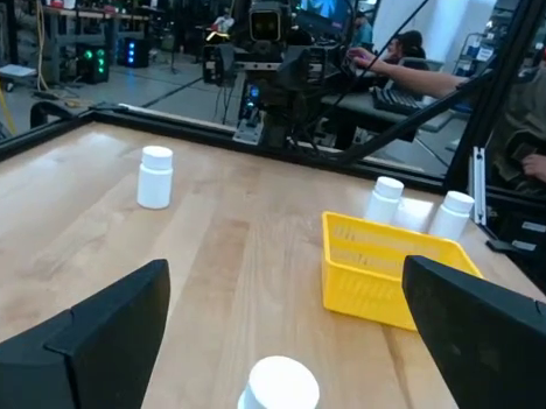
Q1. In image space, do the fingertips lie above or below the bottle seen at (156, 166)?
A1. below

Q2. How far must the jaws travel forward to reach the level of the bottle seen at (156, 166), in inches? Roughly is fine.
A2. 13 inches

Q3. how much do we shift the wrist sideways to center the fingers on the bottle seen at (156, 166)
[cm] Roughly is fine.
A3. left 12 centimeters

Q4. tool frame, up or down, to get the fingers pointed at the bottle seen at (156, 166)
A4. down

